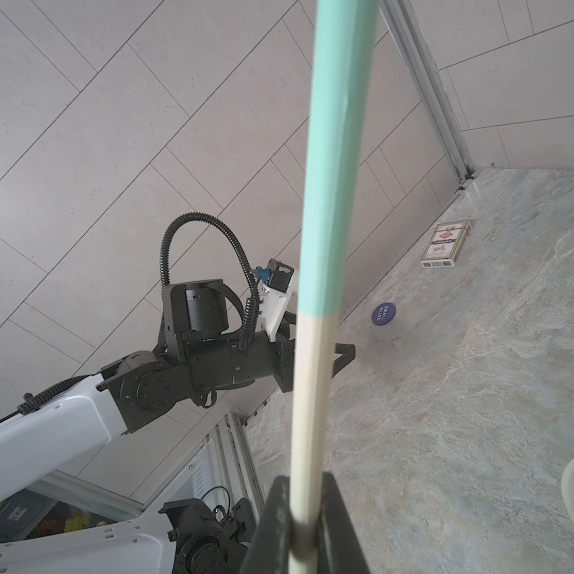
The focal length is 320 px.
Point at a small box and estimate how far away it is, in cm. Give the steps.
Location: (447, 237)
Endpoints: (436, 267), (455, 221)
Apparent size = √((455 - 436)² + (267 - 221)²) = 50 px
Actual size ≈ 9.8 cm
Depth = focal length · actual size / apparent size = 320 · 9.8 / 50 = 62.7 cm
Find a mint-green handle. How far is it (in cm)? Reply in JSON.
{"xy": [346, 18], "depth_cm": 4.2}
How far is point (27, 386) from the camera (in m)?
0.585
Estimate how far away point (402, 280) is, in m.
0.632
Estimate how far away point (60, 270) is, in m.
0.545
